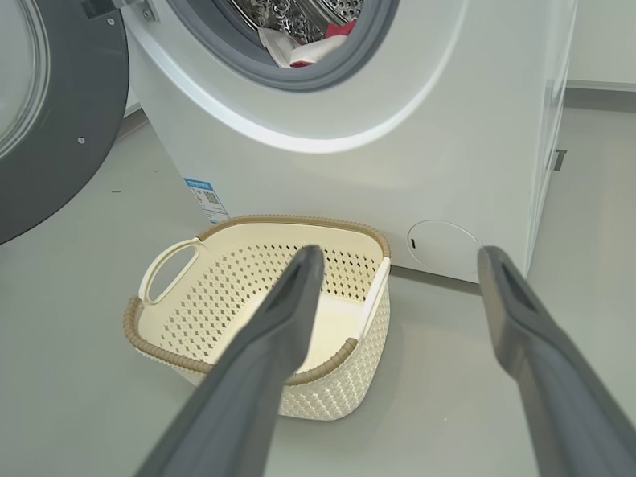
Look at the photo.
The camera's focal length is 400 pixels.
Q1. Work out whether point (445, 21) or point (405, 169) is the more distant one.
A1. point (405, 169)

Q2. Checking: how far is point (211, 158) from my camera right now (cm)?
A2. 65.0 centimeters

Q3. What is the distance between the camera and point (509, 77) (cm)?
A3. 35.7 centimeters

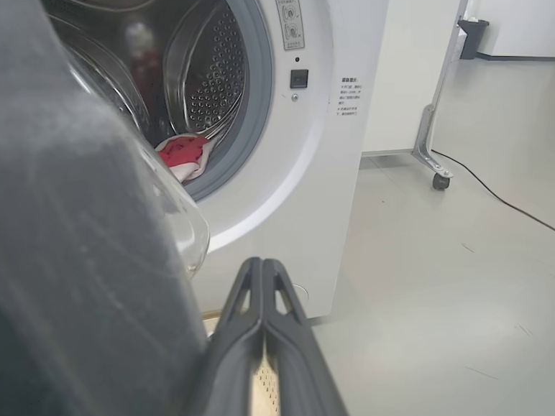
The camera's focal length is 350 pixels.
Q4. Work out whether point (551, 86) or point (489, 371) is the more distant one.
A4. point (551, 86)

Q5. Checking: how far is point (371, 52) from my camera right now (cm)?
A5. 40.7 centimeters

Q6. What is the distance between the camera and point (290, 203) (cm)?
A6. 48.8 centimeters

